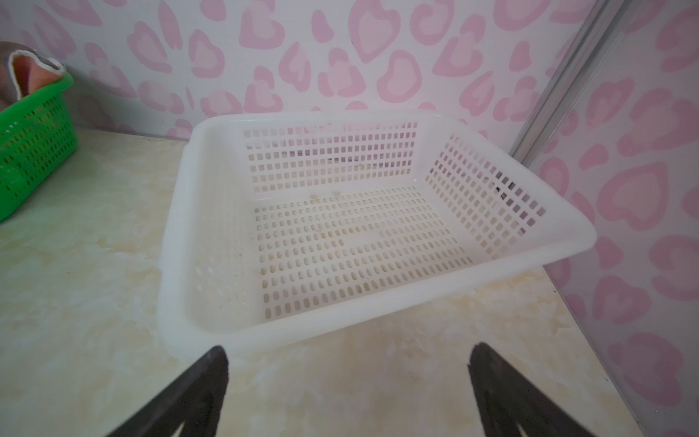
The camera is 0.241 metres above the tabletop.
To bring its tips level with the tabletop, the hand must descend 0.139 metres.
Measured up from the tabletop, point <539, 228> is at 0.078 metres.
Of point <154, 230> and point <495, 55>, point <495, 55> is higher.
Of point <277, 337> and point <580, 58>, point <580, 58> is higher.
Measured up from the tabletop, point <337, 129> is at 0.087 metres.
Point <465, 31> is 0.193 metres above the tabletop.
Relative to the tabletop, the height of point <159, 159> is 0.000 metres.
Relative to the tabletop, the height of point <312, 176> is 0.030 metres.
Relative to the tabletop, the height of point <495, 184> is 0.079 metres.
